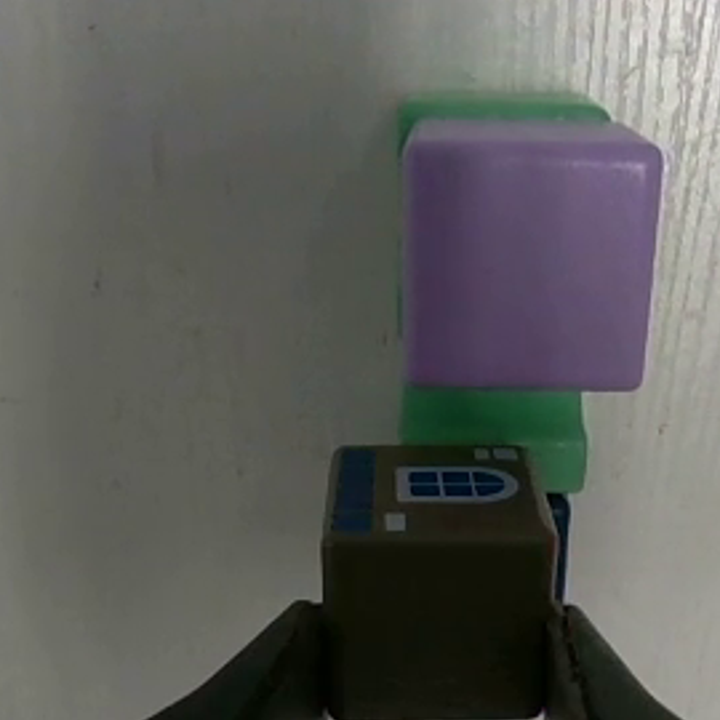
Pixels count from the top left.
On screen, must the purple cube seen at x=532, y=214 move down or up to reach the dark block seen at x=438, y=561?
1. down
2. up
1
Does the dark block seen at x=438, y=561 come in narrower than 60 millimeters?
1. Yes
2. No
1
